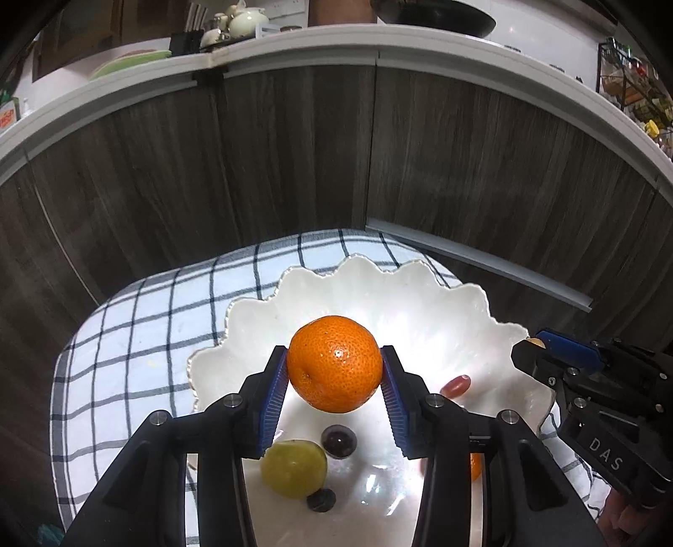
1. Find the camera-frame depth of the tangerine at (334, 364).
Roughly 3.8 inches
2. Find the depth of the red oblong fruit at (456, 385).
Roughly 7.9 inches
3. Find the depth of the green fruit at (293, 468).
Roughly 5.3 inches
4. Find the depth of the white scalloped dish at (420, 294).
Roughly 9.5 inches
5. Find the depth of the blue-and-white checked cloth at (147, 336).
Roughly 9.9 inches
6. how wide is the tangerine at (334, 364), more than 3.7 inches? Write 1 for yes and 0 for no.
0
